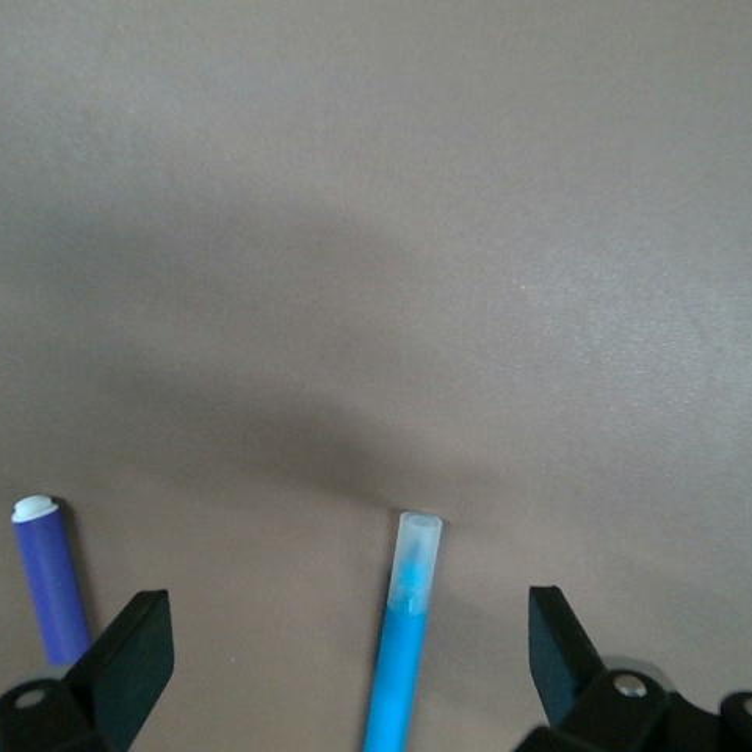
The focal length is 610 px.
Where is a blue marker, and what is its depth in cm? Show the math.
Location: (406, 618)
Opposite edges: (383, 630), (423, 637)
Size in pixels = sqrt((423 - 383)^2 + (637 - 630)^2) = 41 px
Physical size: about 1.5 cm
Depth = focal length * physical size / size in pixels = 610 * 1.5 / 41 = 22.3 cm
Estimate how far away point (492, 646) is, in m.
0.23
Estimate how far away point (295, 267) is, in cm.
21.2
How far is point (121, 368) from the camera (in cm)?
22.0
